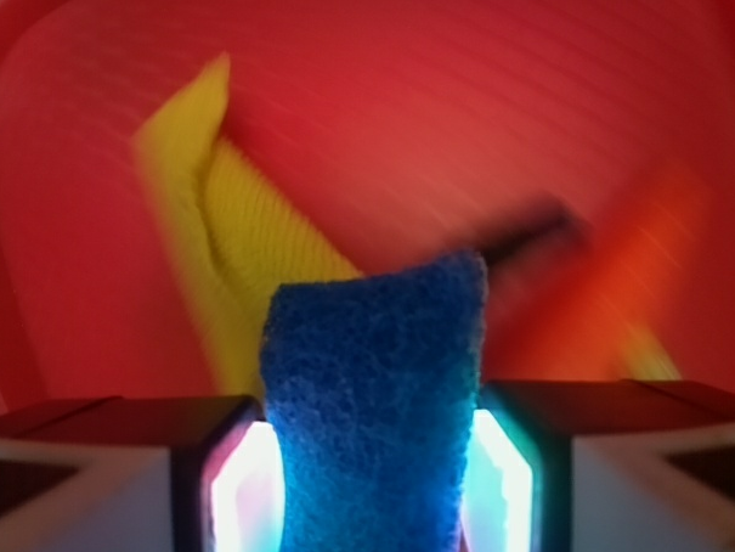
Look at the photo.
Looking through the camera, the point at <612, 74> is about 125 millimetres away.
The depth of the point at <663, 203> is 128 millimetres.
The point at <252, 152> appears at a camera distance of 133 millimetres.
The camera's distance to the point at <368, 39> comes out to 128 millimetres.
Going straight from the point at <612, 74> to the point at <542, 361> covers 96 millimetres.
